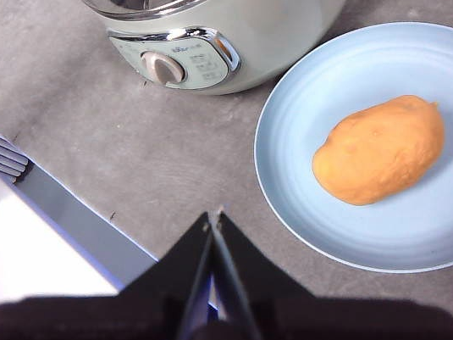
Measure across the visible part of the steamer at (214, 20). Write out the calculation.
Physical span: about 19.8 cm
Opposite edges: (102, 20), (334, 20)
Span in pixels = 334 - 102 = 232 px
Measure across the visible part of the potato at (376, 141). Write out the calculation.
Physical span: about 6.1 cm
Opposite edges: (365, 109), (395, 193)
Span in pixels = sqrt((395 - 365)^2 + (193 - 109)^2) = 89 px
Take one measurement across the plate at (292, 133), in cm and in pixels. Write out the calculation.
Physical span: about 20.0 cm
Opposite edges: (365, 27), (365, 270)
Span in pixels = 270 - 27 = 243 px
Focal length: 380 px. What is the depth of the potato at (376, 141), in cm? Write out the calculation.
Depth = focal length * physical span / span in pixels = 380 * 6.1 / 89 = 26.0 cm
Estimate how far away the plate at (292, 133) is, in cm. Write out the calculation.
Depth = focal length * physical span / span in pixels = 380 * 20.0 / 243 = 31.3 cm
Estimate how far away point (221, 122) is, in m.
0.385
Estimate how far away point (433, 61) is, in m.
0.310
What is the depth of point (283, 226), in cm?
31.8
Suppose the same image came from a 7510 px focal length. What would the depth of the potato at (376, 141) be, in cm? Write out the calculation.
Depth = focal length * physical span / span in pixels = 7510 * 6.1 / 89 = 514.7 cm
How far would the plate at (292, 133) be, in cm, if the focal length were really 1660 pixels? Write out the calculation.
Depth = focal length * physical span / span in pixels = 1660 * 20.0 / 243 = 136.6 cm
